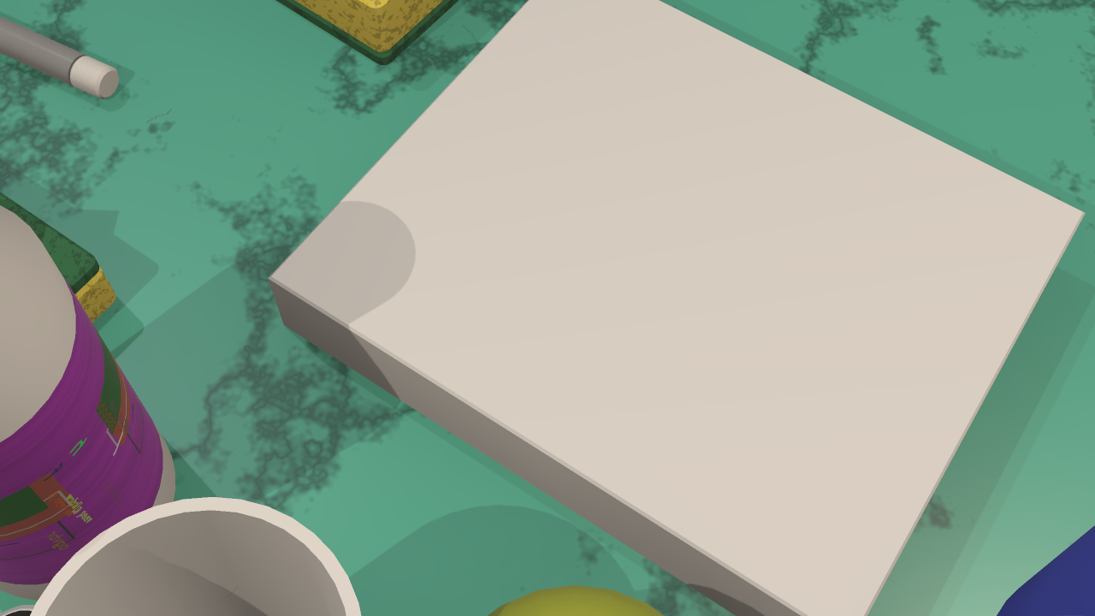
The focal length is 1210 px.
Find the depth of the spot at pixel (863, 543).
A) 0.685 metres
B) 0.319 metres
B) 0.319 metres
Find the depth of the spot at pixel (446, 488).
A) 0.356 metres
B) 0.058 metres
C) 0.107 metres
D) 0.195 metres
A) 0.356 metres
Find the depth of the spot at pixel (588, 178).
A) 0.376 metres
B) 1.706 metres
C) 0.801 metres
A) 0.376 metres
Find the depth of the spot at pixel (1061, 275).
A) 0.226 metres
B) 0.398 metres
B) 0.398 metres
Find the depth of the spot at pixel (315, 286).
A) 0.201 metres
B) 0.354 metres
B) 0.354 metres
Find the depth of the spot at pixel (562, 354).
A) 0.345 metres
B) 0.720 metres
A) 0.345 metres
